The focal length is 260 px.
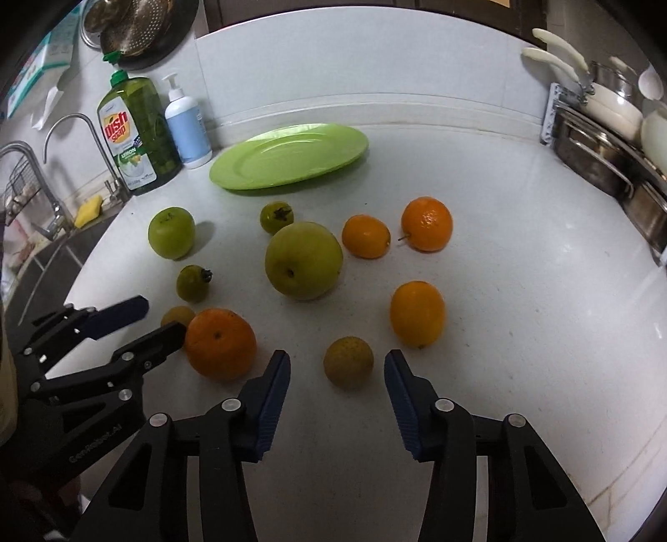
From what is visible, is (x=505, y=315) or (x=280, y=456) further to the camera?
(x=505, y=315)

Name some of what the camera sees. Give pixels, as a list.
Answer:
- colander (138, 25)

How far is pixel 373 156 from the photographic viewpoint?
31.2 centimetres

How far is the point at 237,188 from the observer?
253mm

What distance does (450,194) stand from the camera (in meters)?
0.24

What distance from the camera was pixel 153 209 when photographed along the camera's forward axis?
0.30 metres

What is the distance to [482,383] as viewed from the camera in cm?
12.6

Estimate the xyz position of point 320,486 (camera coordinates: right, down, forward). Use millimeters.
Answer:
(-8, 101, 101)

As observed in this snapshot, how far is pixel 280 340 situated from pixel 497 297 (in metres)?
0.15

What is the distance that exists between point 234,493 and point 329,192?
0.864 ft

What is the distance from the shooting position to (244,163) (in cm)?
32.5

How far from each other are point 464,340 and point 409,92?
0.46m

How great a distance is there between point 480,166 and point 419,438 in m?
0.36

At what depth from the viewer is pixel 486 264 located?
7.13 inches

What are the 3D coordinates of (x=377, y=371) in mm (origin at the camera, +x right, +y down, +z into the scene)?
(23, 48, 139)

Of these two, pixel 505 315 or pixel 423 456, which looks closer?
pixel 423 456

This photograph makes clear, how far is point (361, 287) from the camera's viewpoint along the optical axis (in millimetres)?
177

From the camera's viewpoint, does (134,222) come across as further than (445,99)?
No
